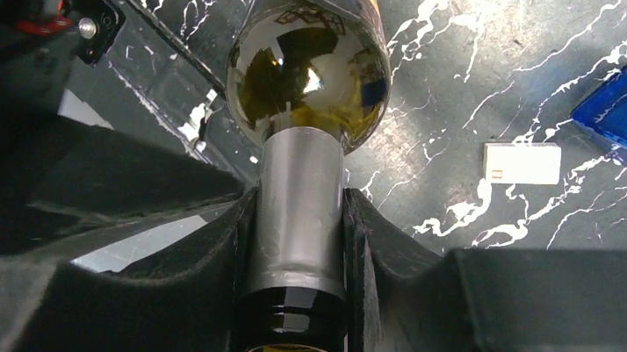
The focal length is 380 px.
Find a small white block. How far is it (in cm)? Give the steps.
Position in the image: (518, 163)
Edge pixels: (484, 164), (560, 164)
Size in the image = 560 − 484 = 76 px
Actual size ≈ 5.8 cm
Distance from the camera = focal length × actual size / size in the image = 380 × 5.8 / 76 = 29.0 cm
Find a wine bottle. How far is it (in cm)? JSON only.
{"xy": [308, 71], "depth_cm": 13.8}
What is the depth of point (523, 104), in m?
0.31
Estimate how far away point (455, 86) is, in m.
0.32
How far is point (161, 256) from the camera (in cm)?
7.9
